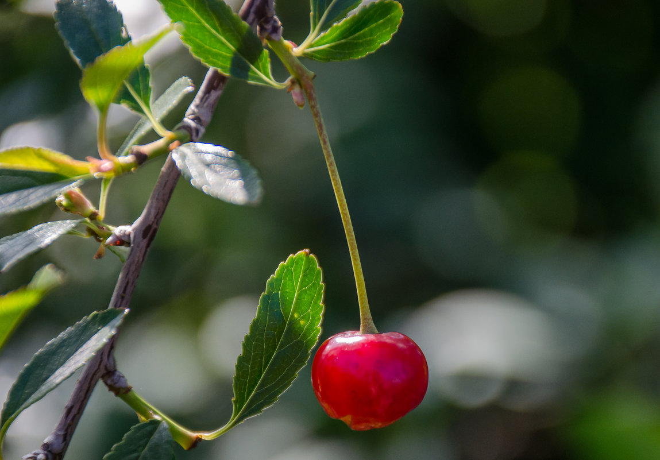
Operator: Quick one: depth of the red cherry seen at [370, 378] (millimeters)? Reply in plain English.
Robot: 121 mm.
Operator: Tell me how far into the scene the surface at [97, 72] sits, measured from the camera. (Unit: millimeters) Reply in plain English.
Robot: I'd estimate 101 mm.
Operator: How much is the distance from the yellow-green leaf seen at [115, 70] to the cherry stem seen at [333, 171] (millimeters)? Reply in plain English.
Robot: Roughly 33 mm in a straight line.
Operator: Depth difference? the surface at [404, 367] vs. the yellow-green leaf seen at [115, 70]. (Unit: millimeters) Reply in plain English.
Robot: 21 mm farther.
